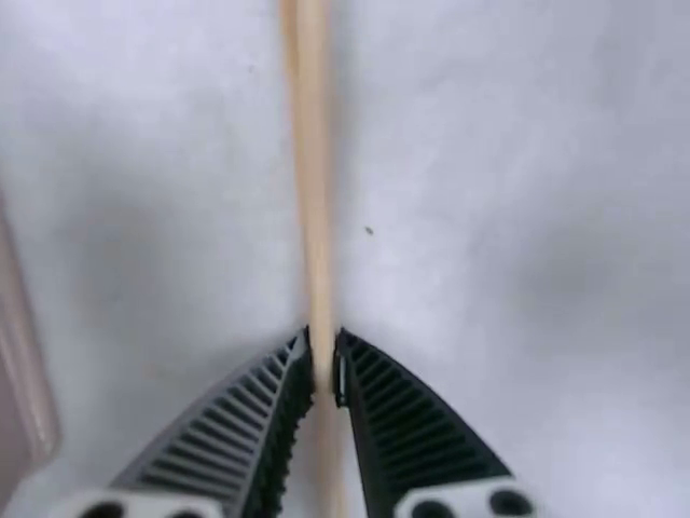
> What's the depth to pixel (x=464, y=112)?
approximately 99 mm
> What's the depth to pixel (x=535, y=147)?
approximately 102 mm
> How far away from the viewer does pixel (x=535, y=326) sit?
approximately 125 mm
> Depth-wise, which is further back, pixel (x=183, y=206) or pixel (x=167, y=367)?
pixel (x=167, y=367)
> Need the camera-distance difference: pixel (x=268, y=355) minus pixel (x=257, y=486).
approximately 30 mm
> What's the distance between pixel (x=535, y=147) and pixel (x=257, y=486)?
approximately 85 mm
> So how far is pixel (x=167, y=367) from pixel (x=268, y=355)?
approximately 31 mm
